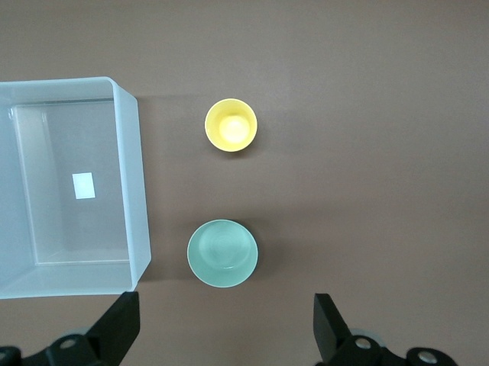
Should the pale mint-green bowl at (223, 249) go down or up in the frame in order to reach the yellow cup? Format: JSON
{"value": "up"}

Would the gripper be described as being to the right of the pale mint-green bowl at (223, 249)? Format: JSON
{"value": true}

